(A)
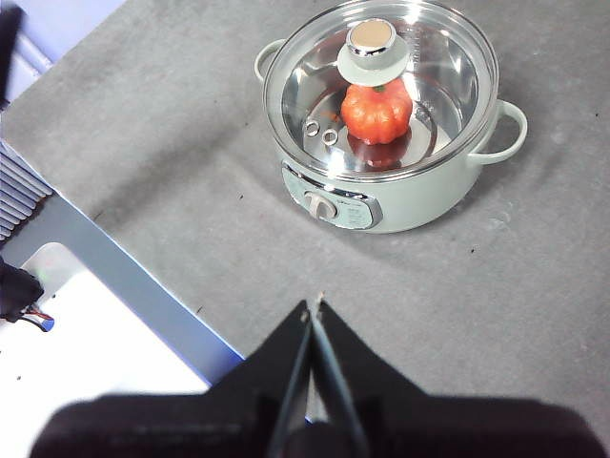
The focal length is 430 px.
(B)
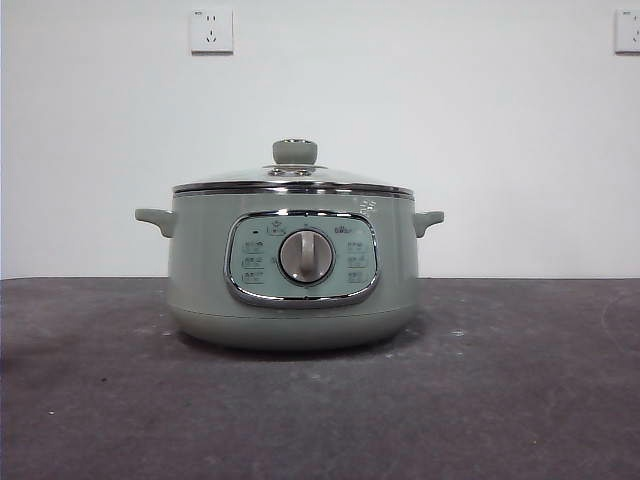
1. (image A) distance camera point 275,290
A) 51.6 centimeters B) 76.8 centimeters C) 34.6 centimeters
A
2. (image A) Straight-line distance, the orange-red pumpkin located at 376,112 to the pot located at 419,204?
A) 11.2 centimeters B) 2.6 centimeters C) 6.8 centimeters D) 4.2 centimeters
A
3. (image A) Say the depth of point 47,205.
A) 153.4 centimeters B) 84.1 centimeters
A
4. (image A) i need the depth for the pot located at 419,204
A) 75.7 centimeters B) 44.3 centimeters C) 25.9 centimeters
B
